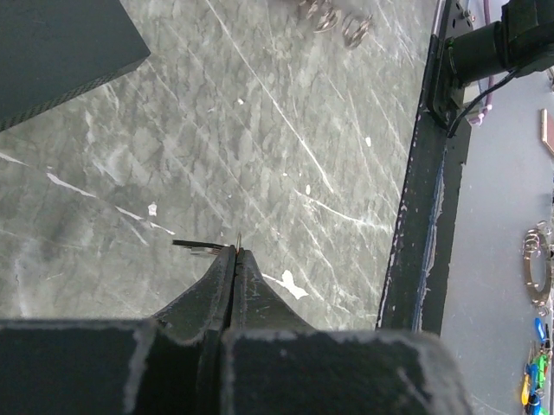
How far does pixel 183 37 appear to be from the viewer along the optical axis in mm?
259

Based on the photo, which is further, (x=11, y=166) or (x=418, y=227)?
(x=418, y=227)

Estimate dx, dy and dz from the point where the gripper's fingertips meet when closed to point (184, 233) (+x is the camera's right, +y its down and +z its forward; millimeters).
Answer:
(-47, -1, 99)

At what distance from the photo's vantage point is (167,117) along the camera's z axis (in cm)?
24.6

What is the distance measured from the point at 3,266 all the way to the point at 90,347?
193 millimetres

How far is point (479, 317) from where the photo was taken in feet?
1.712

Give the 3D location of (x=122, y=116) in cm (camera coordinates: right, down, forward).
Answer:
(-9.6, -5.7, 22.6)

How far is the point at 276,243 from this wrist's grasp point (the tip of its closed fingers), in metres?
0.152

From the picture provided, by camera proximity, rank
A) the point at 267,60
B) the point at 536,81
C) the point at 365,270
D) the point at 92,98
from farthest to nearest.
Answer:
the point at 536,81 → the point at 365,270 → the point at 267,60 → the point at 92,98

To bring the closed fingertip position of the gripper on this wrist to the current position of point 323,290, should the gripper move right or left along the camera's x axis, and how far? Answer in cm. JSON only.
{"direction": "right", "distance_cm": 5.5}

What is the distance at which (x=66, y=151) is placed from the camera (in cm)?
20.4

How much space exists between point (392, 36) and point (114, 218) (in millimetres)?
379

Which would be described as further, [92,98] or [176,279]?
[176,279]

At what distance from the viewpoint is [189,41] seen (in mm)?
262

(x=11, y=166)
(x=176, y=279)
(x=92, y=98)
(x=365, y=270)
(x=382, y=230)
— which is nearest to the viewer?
(x=11, y=166)

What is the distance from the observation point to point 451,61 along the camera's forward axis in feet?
1.642

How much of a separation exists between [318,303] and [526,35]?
0.376 m

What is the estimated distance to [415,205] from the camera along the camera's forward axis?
44.0cm

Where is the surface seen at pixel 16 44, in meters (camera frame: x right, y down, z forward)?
(-0.125, -0.078, 0.171)

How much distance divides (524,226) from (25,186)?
0.737 meters

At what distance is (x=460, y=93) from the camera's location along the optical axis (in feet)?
1.691

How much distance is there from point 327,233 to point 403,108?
0.201 m

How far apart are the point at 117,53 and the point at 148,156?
6.3 centimetres

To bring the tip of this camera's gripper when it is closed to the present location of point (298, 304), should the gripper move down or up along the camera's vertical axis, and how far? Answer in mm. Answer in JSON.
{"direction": "down", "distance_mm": 62}

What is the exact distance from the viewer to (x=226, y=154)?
0.275 metres

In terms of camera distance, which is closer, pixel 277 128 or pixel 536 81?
pixel 277 128

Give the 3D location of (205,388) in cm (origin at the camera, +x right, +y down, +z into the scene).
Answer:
(-1.0, 2.6, 5.2)
